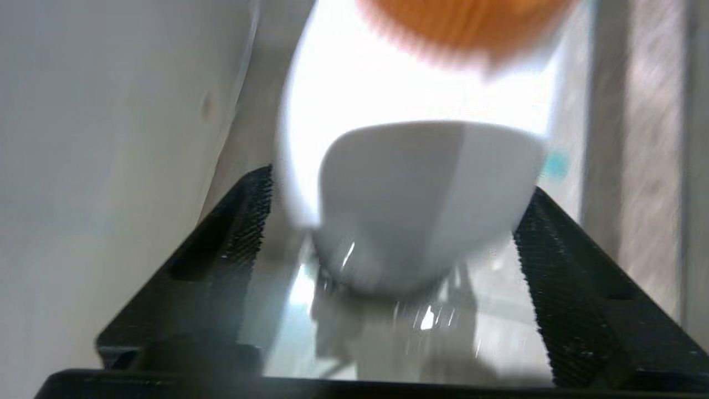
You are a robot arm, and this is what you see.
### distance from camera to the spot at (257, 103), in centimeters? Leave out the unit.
31.4

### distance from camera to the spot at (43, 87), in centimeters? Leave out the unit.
15.8

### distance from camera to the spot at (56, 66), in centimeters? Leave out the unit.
16.2

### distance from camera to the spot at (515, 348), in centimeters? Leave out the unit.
26.1

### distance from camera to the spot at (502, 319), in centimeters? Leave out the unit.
26.4

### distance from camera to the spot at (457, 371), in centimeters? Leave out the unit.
25.7

